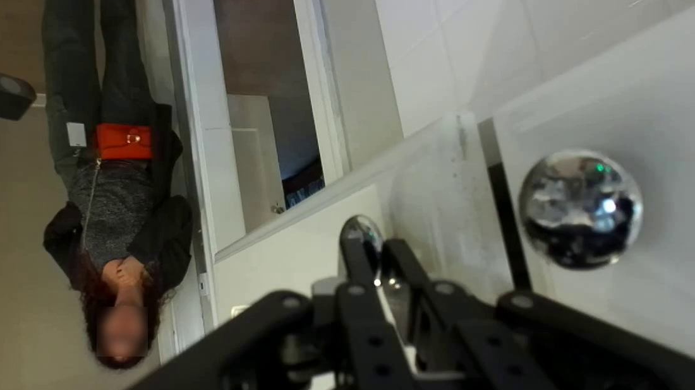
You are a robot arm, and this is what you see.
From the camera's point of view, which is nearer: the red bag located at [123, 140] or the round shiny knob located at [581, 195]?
round shiny knob
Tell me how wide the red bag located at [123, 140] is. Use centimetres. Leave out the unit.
12
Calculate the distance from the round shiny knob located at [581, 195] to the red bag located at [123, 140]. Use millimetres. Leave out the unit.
1677
